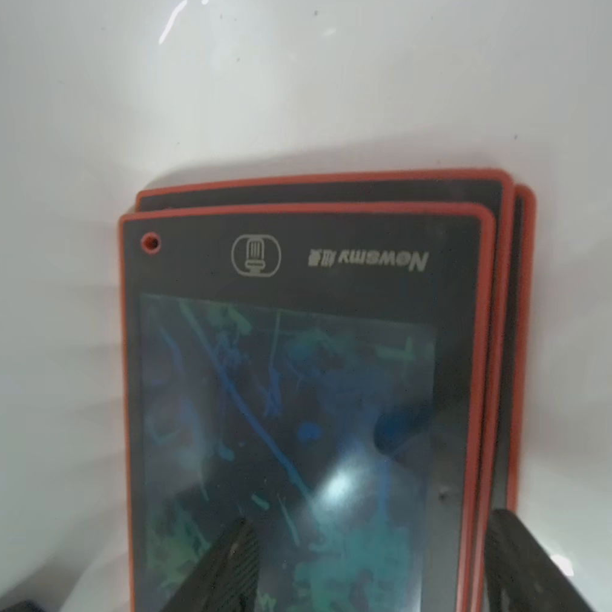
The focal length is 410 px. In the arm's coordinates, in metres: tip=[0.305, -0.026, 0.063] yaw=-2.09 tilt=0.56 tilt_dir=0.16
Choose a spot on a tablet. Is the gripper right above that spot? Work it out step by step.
Tablet: pixel (306, 318)
Where the gripper would land: (358, 492)
Offset right in the picture ≈ -0.015 m
Offset up in the picture ≈ 0.044 m
Picture right, in the arm's axes = (cos(yaw), sin(yaw)) = (cos(-2.09), sin(-2.09)) = (-0.496, -0.868)
Picture up, in the arm's axes = (-sin(yaw), cos(yaw)) = (0.868, -0.496)
Move = offset right × picture right + offset up × picture up = -0.015 × (-0.496, -0.868) + 0.044 × (0.868, -0.496) = (0.046, -0.009) m
New position = tip + move = (0.305, -0.026) + (0.046, -0.009) = (0.351, -0.035) m
Length of the move = √(0.046² + (-0.009)²) = 0.047 m
Lined up (within 0.02 m)? 0.047 ≥ 0.02, so no
